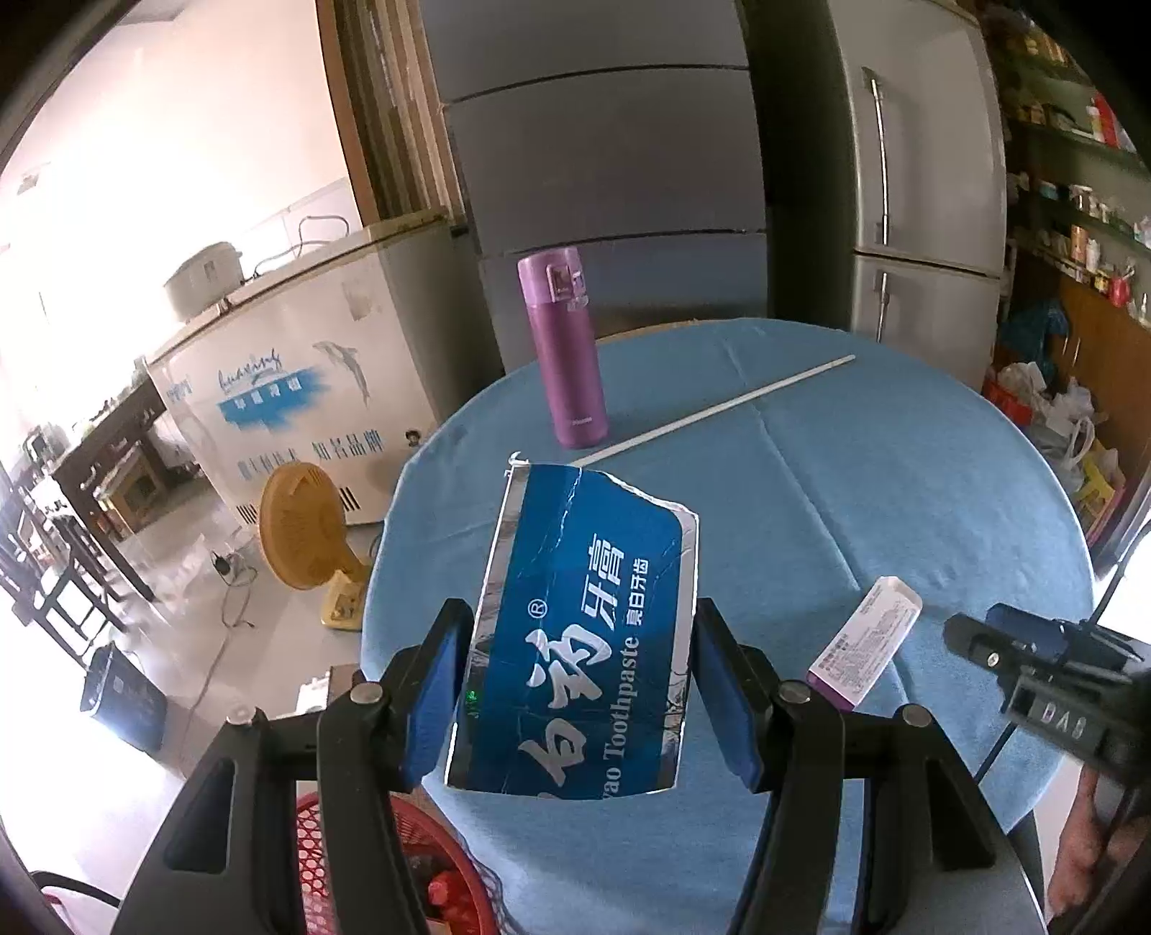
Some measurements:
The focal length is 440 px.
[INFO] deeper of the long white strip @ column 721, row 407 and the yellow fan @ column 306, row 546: the yellow fan
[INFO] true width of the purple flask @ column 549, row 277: 6.0 cm
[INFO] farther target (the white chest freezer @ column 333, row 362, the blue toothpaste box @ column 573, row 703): the white chest freezer
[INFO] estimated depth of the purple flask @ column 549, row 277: 37.1 cm
